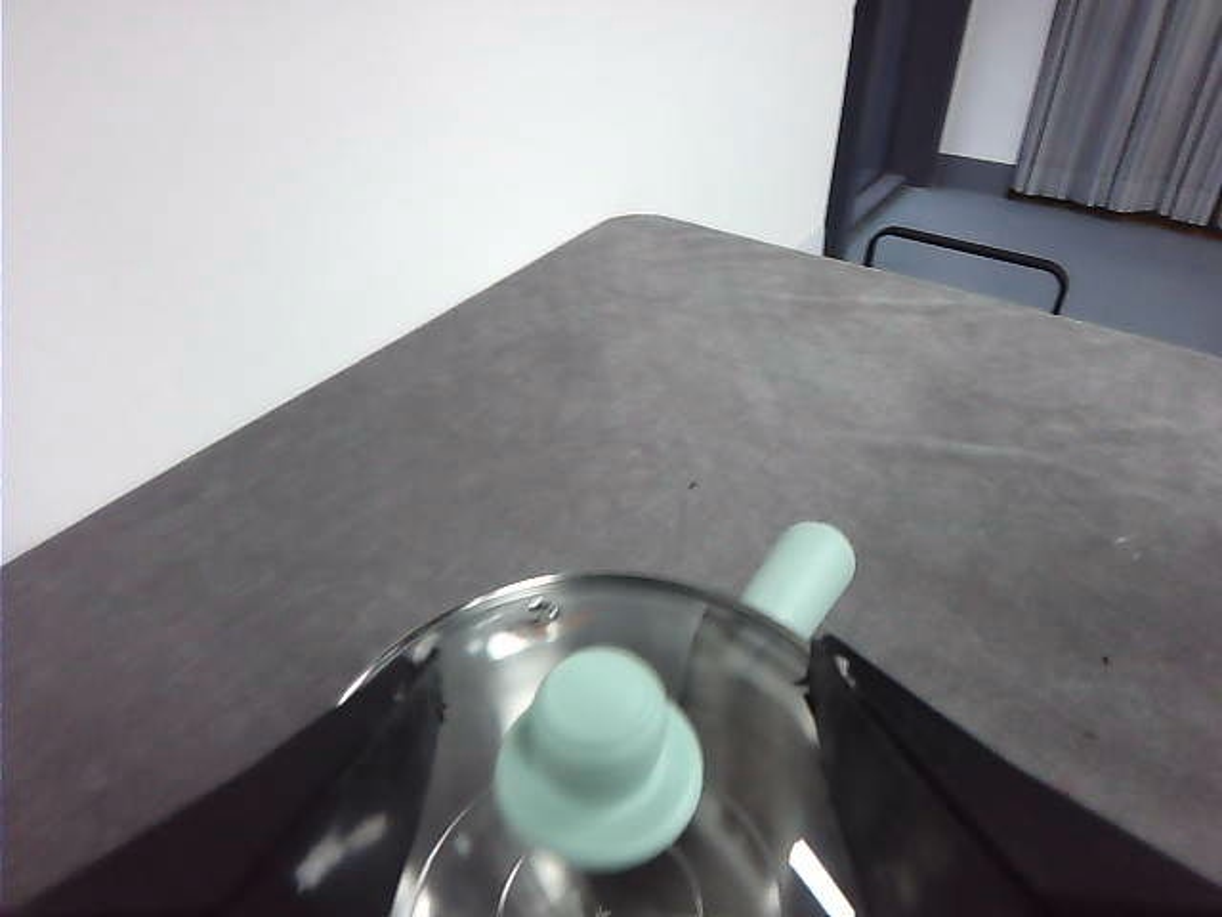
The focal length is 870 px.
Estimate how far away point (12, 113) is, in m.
0.42
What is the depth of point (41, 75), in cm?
42.9
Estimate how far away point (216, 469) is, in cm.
56.3
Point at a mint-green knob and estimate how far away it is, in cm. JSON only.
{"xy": [600, 765], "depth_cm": 19.1}
